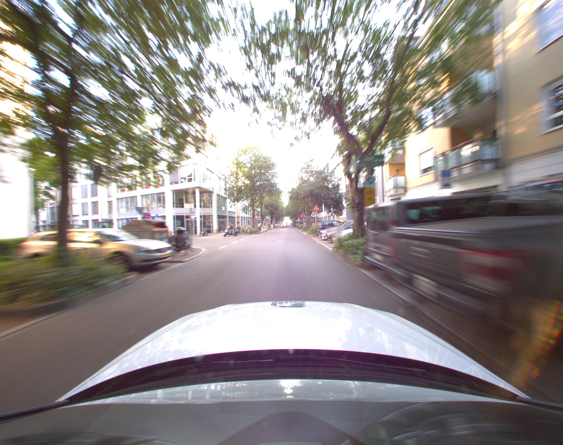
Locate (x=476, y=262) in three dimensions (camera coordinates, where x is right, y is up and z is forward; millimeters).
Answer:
(1900, -405, 2094)

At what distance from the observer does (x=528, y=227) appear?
2187 millimetres

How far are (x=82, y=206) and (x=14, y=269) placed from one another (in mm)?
47116

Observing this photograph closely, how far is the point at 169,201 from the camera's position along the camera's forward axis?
2988cm

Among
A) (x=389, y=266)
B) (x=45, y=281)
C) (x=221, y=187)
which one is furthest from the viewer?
(x=221, y=187)

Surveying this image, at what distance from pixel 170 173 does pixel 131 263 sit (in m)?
3.84

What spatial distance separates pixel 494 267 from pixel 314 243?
12.5 meters

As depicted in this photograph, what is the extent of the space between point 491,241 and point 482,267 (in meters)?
0.29

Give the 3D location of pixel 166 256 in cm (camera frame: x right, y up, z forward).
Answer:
(-438, -128, 772)

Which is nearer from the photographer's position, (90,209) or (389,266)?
(389,266)

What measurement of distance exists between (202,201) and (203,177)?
14.3 feet

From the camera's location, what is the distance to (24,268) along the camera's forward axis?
4.69 metres

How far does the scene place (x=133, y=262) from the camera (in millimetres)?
6823

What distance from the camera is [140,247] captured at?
7003 mm

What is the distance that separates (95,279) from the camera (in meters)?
4.95

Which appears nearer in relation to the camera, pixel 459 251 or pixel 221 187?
pixel 459 251

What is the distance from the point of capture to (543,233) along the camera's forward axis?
2.07 m

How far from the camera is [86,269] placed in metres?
5.31

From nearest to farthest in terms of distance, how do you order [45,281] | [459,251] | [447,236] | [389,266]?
[459,251] → [447,236] → [389,266] → [45,281]

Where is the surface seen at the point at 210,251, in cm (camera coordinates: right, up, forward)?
(-427, -170, 1194)

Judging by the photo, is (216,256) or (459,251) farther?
(216,256)

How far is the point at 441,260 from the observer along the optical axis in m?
2.48

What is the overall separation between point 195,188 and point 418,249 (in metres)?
30.2
